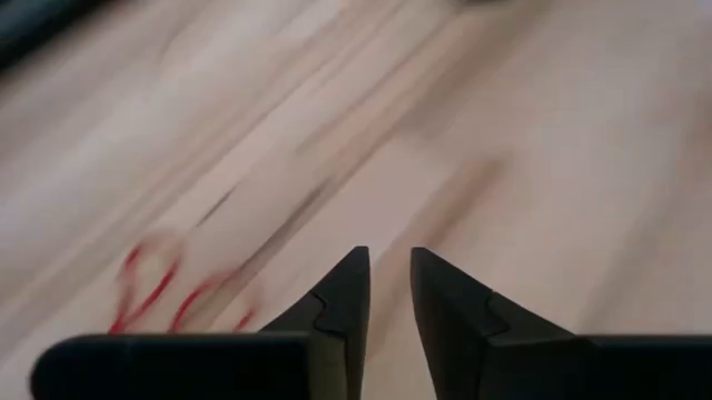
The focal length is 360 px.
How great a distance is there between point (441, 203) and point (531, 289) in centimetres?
6.2

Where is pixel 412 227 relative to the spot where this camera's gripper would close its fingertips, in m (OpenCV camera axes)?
(0.019, -0.006, 0.086)

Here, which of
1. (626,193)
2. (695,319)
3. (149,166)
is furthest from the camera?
(149,166)

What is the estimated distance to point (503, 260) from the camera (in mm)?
184

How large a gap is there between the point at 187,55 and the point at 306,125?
0.384 feet

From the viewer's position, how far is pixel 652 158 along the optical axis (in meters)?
0.203

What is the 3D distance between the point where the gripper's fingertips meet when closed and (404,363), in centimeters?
8.1

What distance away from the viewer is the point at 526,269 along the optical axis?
0.596 ft

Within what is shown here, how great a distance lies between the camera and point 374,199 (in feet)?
0.671

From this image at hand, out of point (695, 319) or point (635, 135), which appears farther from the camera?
point (635, 135)

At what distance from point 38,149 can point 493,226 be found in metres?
0.294

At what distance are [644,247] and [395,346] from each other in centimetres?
13.7

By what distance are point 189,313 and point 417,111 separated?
0.175 meters

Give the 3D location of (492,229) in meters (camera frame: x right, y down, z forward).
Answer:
(0.071, 0.014, 0.192)

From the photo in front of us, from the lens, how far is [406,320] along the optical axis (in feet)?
0.576

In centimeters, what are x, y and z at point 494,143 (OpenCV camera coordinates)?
(8.1, -3.5, 21.4)

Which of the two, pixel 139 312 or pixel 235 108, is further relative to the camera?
pixel 235 108

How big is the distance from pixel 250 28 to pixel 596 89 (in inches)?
9.65

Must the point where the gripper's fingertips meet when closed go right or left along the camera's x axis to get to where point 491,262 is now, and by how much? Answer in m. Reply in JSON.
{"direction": "right", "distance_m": 0.058}

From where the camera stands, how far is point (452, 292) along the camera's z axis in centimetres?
7.5

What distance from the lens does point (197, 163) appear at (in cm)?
22.4

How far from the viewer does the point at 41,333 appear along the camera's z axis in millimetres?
186

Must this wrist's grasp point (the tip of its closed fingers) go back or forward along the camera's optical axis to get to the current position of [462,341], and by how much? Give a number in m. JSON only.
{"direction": "back", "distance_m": 0.043}

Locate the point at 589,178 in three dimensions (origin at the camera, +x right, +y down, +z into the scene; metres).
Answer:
(0.129, -0.014, 0.200)

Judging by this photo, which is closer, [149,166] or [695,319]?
[695,319]

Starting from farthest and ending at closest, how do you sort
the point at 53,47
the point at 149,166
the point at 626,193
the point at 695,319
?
the point at 53,47, the point at 149,166, the point at 626,193, the point at 695,319

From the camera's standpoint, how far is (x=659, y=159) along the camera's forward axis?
7.96 inches
